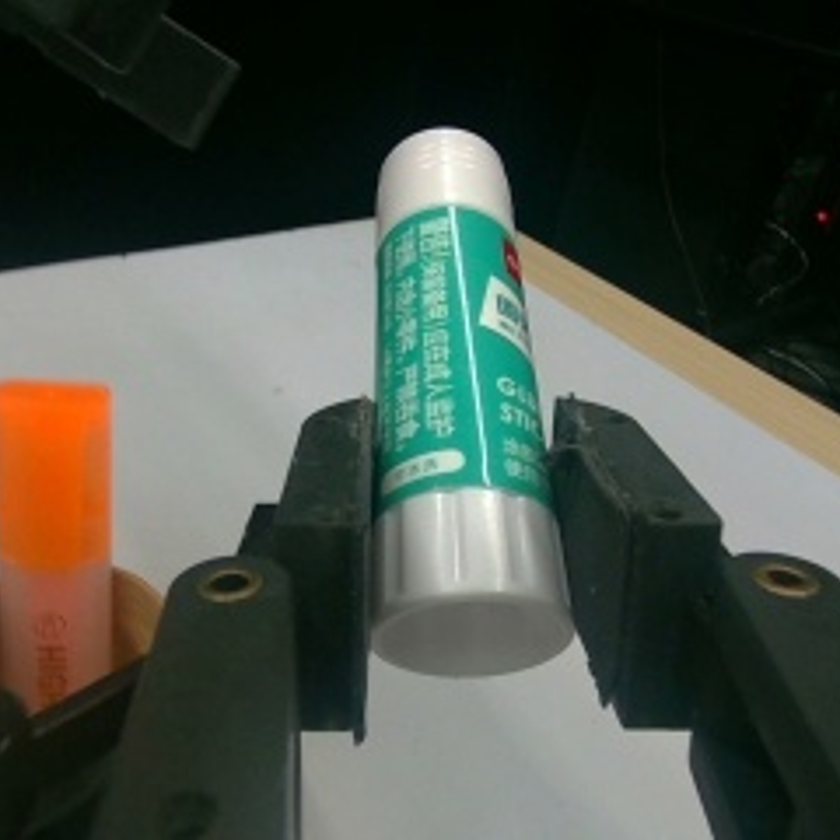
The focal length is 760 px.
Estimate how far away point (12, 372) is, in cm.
38.2
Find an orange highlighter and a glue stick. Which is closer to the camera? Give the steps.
Orange highlighter: at (47, 414), depth ≈ 15.4 cm
Glue stick: at (467, 582), depth ≈ 7.5 cm
Compare the depths: 7.5 < 15.4
Answer: glue stick
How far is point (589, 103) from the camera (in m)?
1.442
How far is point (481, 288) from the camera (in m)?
0.099
